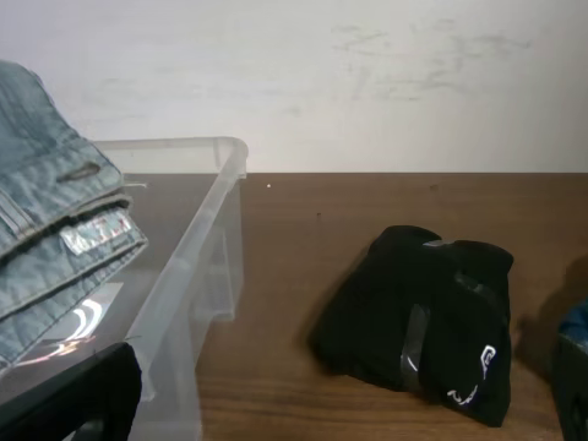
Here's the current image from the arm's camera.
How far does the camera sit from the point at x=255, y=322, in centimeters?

35.4 cm.

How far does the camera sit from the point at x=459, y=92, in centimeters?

55.1 cm.

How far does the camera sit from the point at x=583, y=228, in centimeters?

45.0 cm.

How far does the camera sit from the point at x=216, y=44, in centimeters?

55.8 cm.

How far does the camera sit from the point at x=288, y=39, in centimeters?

54.3 cm.

